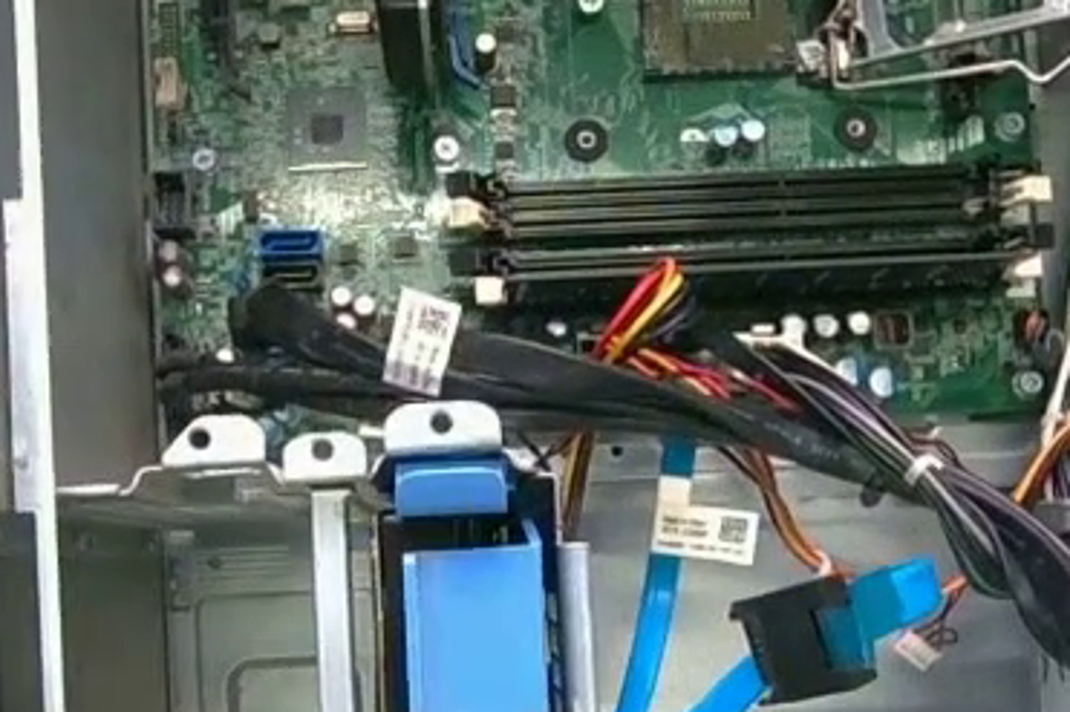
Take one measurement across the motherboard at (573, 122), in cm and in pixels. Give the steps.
True size ≈ 24.3 cm
Edge pixels: (151, 122), (1033, 122)
Size in the image = 1033 - 151 = 882 px
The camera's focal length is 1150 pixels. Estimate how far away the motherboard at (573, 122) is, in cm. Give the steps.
Distance = focal length × true size / size in the image = 1150 × 24.3 / 882 = 31.7 cm
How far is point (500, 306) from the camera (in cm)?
30.8
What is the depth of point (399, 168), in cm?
31.3
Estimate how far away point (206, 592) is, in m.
0.323
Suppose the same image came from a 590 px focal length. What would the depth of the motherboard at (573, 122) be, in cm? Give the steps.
Distance = focal length × true size / size in the image = 590 × 24.3 / 882 = 16.3 cm
